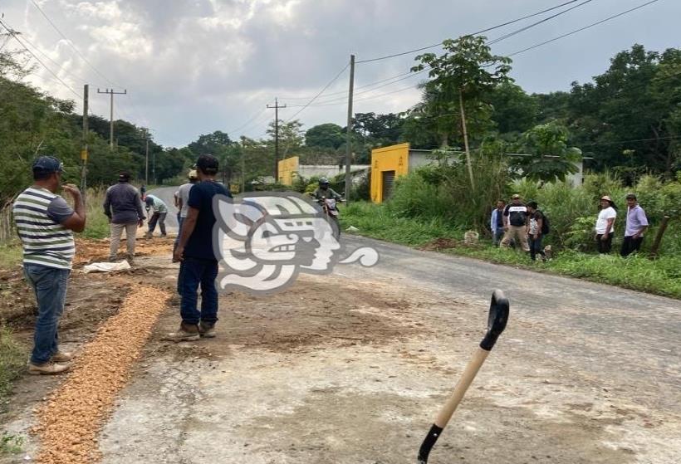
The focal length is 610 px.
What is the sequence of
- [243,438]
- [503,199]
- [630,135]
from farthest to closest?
1. [630,135]
2. [503,199]
3. [243,438]

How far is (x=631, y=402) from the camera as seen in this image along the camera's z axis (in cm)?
450

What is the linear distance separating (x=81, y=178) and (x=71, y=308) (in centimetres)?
1912

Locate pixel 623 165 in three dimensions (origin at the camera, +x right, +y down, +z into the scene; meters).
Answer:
(20.06, -4.69, 45.39)

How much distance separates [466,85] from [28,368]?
51.8 feet

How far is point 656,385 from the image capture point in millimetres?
4979

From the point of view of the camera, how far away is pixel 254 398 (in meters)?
4.26

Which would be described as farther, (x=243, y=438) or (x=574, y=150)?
(x=574, y=150)

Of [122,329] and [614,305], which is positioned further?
[614,305]

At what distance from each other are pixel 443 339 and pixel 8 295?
17.4ft

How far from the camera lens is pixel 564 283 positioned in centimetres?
1089

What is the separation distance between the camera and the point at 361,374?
4917 millimetres

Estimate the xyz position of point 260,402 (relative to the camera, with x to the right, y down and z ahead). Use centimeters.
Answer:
(-56, 119, 420)

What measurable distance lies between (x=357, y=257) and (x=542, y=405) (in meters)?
9.46

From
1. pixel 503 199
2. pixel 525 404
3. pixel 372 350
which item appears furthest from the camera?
pixel 503 199

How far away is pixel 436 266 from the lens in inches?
503

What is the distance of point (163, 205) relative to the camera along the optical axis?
14983mm

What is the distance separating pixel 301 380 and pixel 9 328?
3.23 metres

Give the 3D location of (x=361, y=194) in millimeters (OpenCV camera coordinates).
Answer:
(1282, -2315, 38517)

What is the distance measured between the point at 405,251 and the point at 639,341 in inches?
378

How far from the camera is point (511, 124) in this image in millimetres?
56224

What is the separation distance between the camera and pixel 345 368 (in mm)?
5069

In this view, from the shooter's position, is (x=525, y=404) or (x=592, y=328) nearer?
(x=525, y=404)
